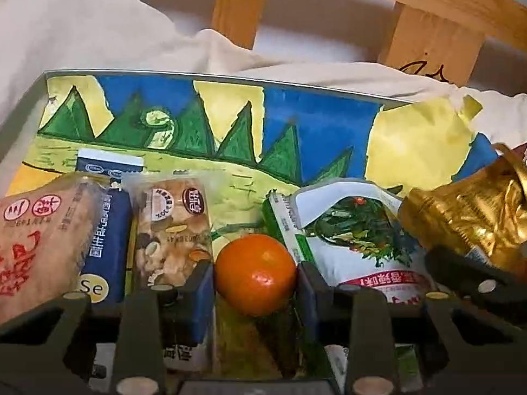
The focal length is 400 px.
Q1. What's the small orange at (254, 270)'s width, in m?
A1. 0.031m

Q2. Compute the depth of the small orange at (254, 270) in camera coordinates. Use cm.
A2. 14.2cm

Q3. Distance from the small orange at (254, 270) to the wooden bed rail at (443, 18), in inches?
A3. 14.9in

